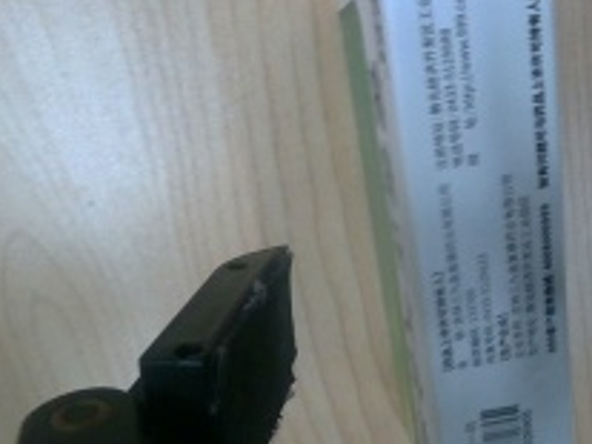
[INFO] pixel column 347, row 345 observed depth: 8.5 inches.
[INFO] depth reading for pixel column 50, row 227: 8.1 inches.
[INFO] point-to-point distance the small carton at column 473, row 253–pixel column 44, row 336: 6.2 inches.
[INFO] the small carton at column 473, row 253 z distance from camera: 4.3 inches.
